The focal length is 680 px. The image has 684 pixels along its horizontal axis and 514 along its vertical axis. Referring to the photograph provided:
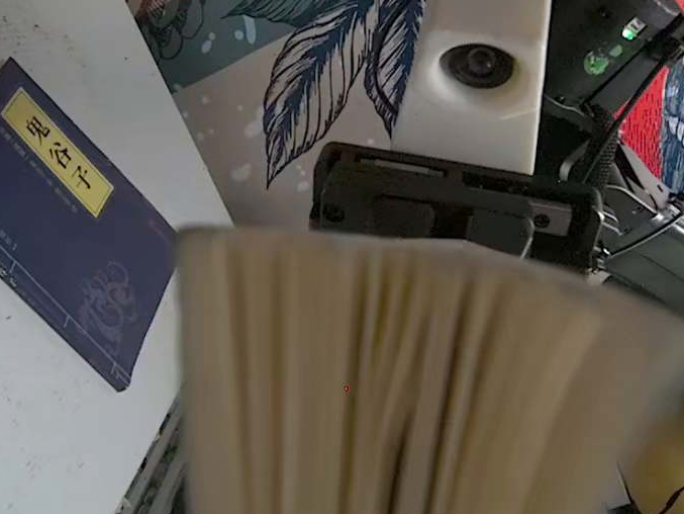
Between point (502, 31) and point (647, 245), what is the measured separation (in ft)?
0.82

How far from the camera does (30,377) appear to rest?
15.99 inches

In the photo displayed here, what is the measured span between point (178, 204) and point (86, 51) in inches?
6.07

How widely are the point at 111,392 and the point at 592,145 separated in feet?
1.14

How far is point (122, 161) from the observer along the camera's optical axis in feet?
1.93

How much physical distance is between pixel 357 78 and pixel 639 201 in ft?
1.48

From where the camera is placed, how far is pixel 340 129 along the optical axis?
2.587 ft

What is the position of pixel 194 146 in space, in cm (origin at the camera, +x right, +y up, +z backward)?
(-17.6, 12.6, -82.0)

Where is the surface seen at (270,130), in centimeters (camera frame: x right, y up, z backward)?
(-8.3, 14.1, -79.9)

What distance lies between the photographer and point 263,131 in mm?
800

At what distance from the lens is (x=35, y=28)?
52.8 cm

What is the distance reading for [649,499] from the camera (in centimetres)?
89.6

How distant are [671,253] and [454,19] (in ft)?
0.93

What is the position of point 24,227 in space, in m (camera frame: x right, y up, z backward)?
(-0.197, 0.018, -0.429)

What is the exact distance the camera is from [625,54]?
27.1cm

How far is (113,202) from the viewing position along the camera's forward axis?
20.09 inches

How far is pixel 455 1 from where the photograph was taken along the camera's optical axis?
174 mm

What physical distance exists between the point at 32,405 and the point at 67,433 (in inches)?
1.21
